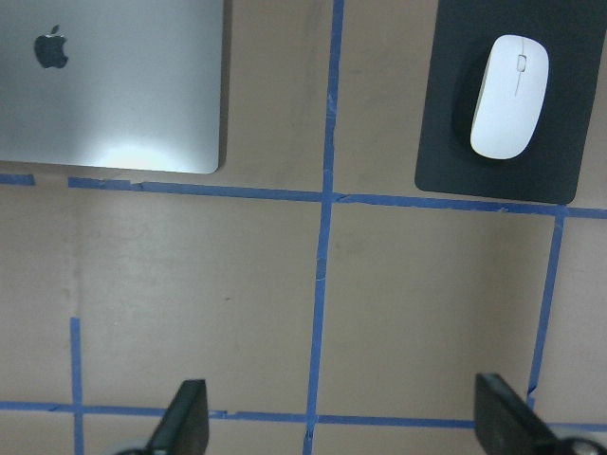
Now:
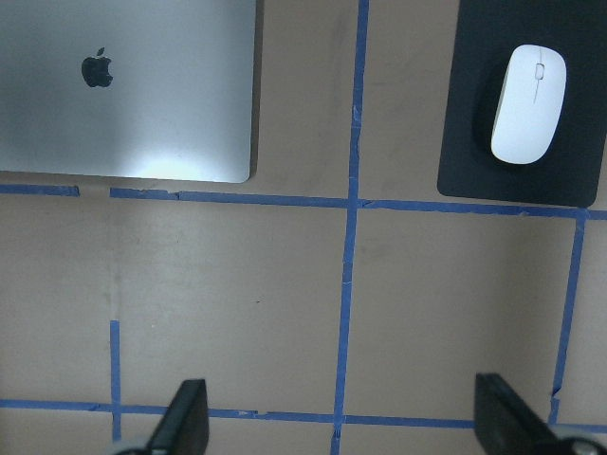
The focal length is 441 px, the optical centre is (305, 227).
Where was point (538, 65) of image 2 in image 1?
[520, 57]
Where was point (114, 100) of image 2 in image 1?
[70, 82]
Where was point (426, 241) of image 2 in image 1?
[402, 237]
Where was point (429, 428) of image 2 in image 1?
[402, 428]
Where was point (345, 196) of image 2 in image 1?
[319, 190]
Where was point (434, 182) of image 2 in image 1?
[412, 176]
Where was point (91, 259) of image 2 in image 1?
[48, 253]
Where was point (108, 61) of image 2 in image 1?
[63, 40]
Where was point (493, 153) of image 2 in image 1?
[473, 147]
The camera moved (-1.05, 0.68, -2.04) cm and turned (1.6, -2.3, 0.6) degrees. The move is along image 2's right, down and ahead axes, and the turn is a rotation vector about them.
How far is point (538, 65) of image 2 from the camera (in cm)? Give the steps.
In image 1: (520, 57)
Lens distortion: small
With the camera's turn undone = (520, 57) rotated by (-1.6, 2.3, -0.6) degrees = (538, 65)
Parallax in x = 538 - 538 = 0 px, too small to triangulate
Estimated depth ≈ 41.2 cm
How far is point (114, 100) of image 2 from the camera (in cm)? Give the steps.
In image 1: (70, 82)
Lens distortion: small
With the camera's turn undone = (70, 82) rotated by (-1.6, 2.3, -0.6) degrees = (93, 101)
Parallax in x = 93 - 114 = -21 px
Pixels from centre = 93 - 305 = -212 px
Depth = (focal length · move right - pixels from centre · move ahead) / parallax = (441 · (-1.05) - (-212) · (-2.04)) / (-21) = (-463.05 - 432.48) / (-21) = -895.53 / (-21) = 42.6 cm
